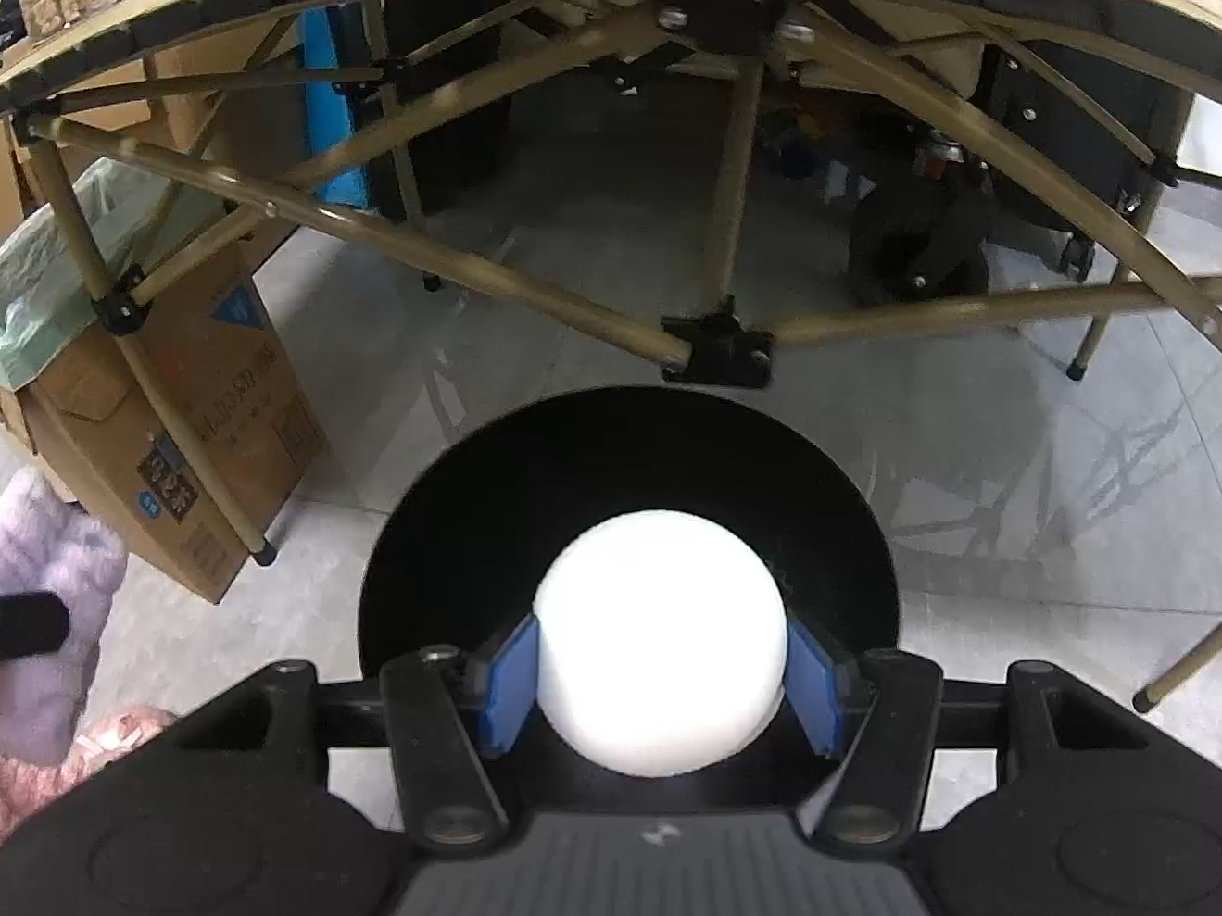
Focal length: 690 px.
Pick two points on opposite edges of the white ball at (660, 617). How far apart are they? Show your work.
Actual span ≈ 5.2 cm
Opposite edges: (655, 510), (668, 776)
Span in pixels = √((668 - 655)² + (776 - 510)²) = 266 px
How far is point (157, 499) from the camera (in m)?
0.447
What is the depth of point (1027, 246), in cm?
91.5
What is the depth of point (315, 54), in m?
0.756
